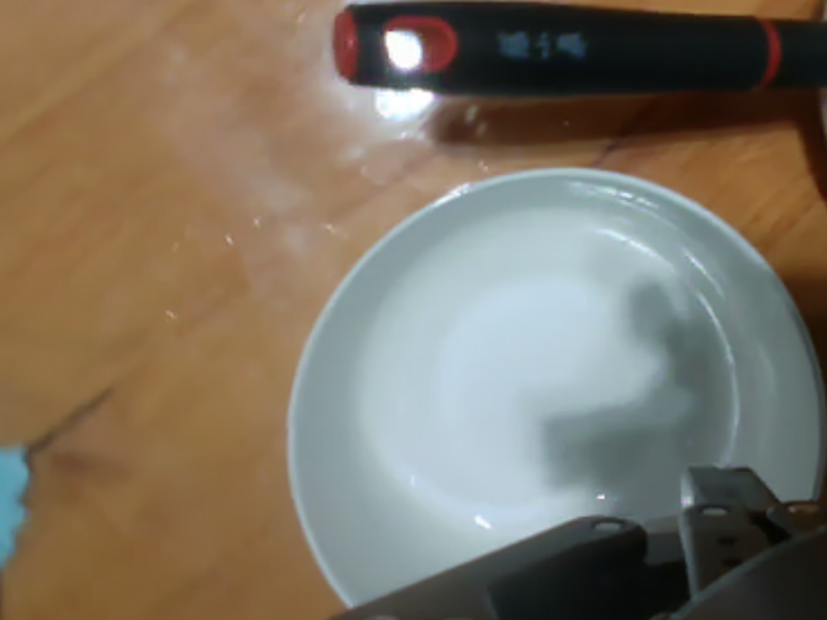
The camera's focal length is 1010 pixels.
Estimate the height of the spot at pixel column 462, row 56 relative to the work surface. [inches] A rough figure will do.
6 inches.
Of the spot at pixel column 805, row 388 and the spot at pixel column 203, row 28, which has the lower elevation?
The spot at pixel column 203, row 28.
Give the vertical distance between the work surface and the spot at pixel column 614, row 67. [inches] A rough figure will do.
5 inches.
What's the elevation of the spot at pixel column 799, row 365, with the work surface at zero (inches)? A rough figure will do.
3 inches.
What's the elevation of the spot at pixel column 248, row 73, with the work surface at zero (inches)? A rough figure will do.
0 inches.
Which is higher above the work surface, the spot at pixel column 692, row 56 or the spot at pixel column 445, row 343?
The spot at pixel column 692, row 56.
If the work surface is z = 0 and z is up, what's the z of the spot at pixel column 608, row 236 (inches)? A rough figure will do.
1 inch.
